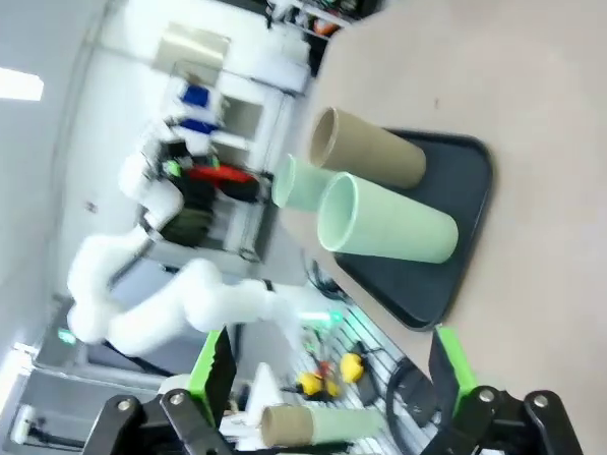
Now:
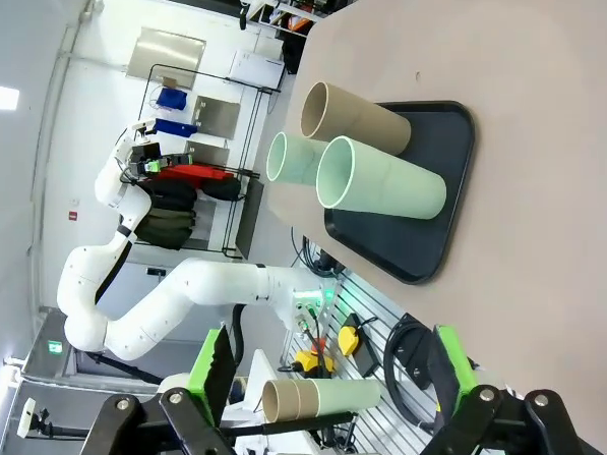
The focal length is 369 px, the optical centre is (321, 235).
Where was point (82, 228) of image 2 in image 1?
[101, 220]
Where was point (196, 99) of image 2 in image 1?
[220, 97]
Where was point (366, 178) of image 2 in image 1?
[369, 225]
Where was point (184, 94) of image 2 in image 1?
[208, 91]
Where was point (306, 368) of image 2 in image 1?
[308, 392]
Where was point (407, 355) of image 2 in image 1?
[408, 392]
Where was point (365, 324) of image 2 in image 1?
[370, 353]
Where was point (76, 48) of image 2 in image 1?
[101, 38]
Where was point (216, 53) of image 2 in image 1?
[241, 52]
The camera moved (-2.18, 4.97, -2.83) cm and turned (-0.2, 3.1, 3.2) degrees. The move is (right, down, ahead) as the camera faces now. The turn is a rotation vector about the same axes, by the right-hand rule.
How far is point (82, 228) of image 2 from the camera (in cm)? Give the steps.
Match in image 1: (101, 220)
Lens distortion: too large to triangulate
Depth ≈ 370.8 cm
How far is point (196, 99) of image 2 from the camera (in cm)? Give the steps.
Match in image 1: (220, 97)
Lens distortion: too large to triangulate
Depth ≈ 381.5 cm
